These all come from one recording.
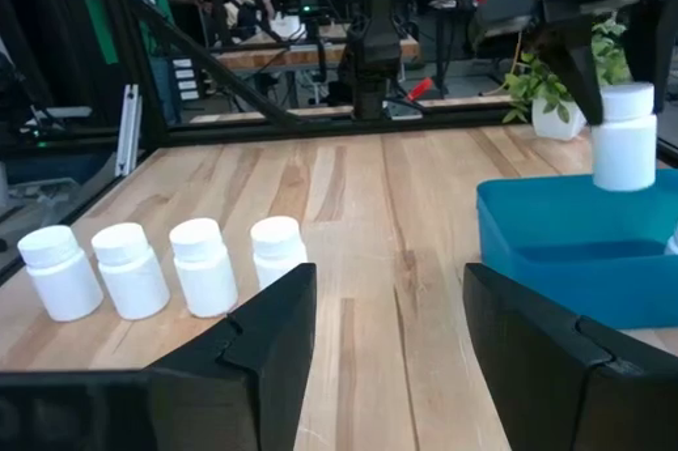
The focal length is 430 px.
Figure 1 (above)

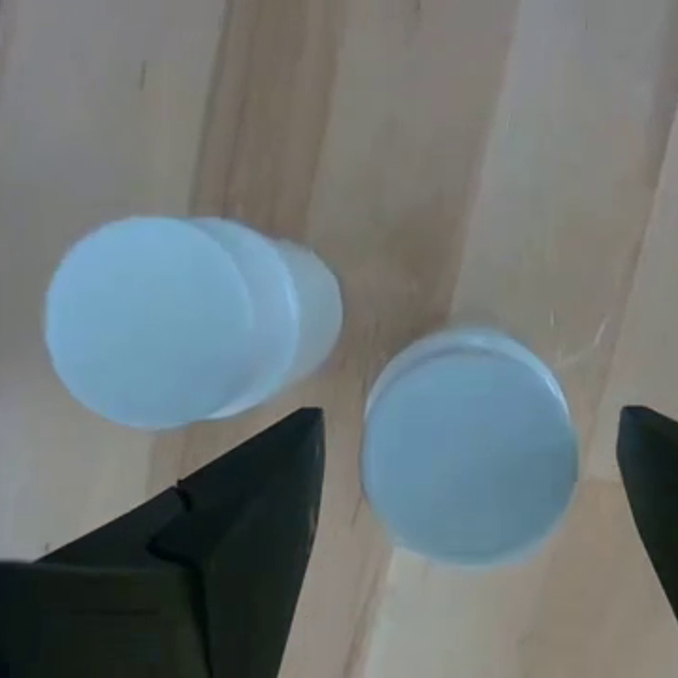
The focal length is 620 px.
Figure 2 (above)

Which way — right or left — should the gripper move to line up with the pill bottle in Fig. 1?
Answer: Left.
